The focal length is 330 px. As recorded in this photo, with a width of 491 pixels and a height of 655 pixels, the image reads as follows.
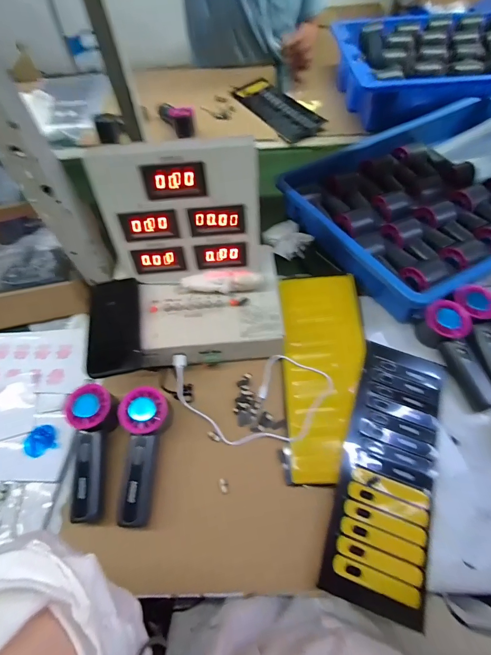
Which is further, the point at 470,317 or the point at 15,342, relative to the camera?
the point at 15,342

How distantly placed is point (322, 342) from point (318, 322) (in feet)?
0.101

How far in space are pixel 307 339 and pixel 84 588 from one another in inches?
15.11

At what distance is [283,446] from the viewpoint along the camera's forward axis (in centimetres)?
42.8

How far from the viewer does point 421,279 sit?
48.8 centimetres

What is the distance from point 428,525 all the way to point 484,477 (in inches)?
4.13

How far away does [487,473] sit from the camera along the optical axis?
16.33 inches

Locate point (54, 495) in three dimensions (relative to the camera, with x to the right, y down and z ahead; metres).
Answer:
(-0.240, 0.210, 0.411)

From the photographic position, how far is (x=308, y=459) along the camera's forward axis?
0.425 meters

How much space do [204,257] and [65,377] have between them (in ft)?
0.911

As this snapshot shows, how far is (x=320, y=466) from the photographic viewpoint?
0.417 meters

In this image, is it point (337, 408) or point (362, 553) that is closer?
point (362, 553)

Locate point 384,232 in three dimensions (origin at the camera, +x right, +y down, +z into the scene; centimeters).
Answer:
(23.7, -16.3, 55.9)

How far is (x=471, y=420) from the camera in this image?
443 millimetres

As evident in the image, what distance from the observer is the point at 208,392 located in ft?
1.537

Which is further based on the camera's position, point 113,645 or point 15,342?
point 15,342

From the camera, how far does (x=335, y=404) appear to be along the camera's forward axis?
0.452 m

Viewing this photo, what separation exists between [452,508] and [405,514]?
63 mm

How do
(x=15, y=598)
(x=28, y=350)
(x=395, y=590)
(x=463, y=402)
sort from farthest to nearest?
(x=28, y=350)
(x=463, y=402)
(x=395, y=590)
(x=15, y=598)

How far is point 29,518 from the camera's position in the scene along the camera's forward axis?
0.408 m

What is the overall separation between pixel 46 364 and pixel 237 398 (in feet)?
0.985

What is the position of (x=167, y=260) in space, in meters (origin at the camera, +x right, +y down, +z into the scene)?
(-0.119, -0.102, 0.496)

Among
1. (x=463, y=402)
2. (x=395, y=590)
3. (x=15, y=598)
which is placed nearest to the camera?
(x=15, y=598)
